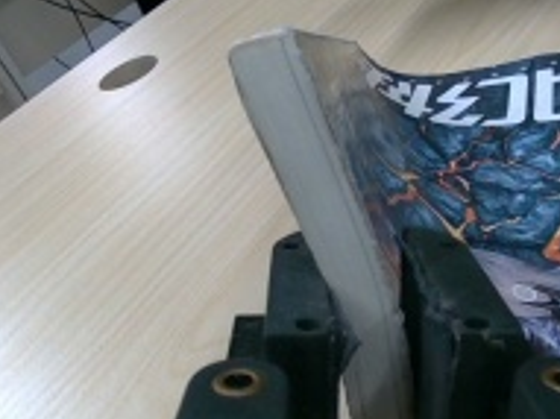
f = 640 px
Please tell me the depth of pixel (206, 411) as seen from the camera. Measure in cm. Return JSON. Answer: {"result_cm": 7}
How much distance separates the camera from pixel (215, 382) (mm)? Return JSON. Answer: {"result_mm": 71}
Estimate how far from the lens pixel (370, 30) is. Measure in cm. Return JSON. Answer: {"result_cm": 41}
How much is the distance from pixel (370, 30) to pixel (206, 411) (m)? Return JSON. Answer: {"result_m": 0.38}
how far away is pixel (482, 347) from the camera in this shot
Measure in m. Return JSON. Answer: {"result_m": 0.07}
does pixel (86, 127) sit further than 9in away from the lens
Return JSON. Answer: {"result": true}
